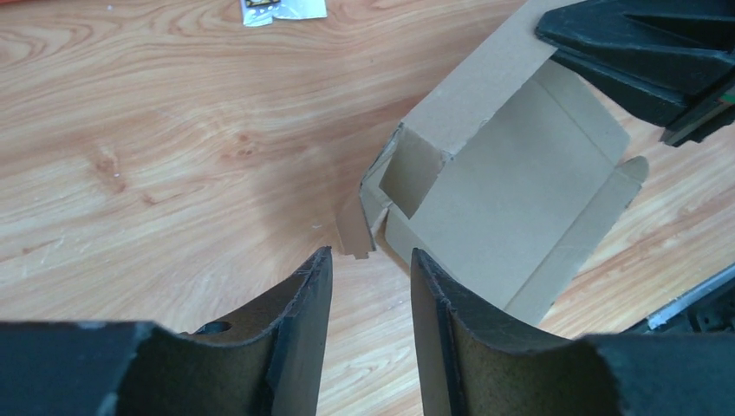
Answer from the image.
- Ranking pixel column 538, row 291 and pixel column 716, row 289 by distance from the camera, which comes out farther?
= pixel column 716, row 289
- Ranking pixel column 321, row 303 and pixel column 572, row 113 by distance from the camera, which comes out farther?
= pixel column 572, row 113
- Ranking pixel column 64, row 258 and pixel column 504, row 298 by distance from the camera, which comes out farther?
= pixel column 504, row 298
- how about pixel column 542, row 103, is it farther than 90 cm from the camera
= No.
